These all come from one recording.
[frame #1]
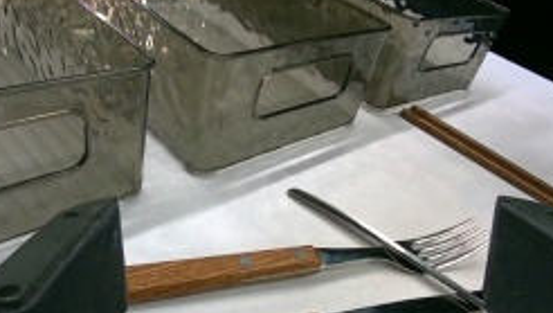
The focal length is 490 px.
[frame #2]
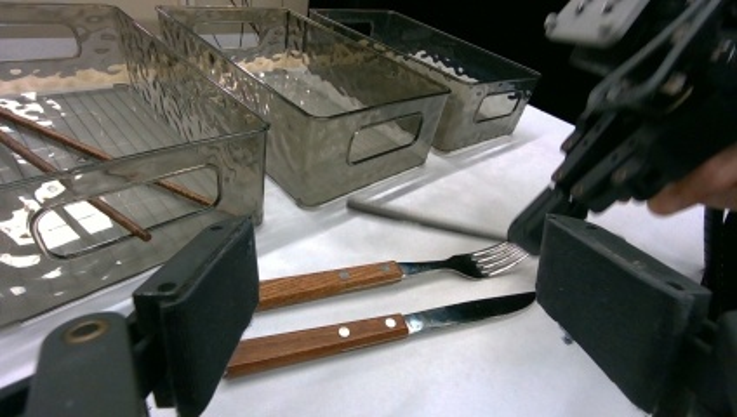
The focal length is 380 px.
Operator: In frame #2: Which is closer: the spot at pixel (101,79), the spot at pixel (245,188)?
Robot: spot at pixel (245,188)
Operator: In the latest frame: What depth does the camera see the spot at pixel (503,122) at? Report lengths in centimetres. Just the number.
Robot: 43.9
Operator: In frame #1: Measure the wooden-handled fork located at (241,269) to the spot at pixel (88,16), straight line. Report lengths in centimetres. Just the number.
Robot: 14.9
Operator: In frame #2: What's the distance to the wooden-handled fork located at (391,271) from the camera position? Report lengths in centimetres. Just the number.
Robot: 23.6
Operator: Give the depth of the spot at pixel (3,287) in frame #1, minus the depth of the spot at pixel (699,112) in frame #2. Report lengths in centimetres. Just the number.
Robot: -10.1
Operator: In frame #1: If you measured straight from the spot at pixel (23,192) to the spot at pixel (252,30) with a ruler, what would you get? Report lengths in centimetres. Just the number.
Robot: 28.9
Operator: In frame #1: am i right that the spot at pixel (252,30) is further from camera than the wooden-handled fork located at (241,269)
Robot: yes
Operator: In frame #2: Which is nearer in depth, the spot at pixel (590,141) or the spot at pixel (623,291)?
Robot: spot at pixel (623,291)
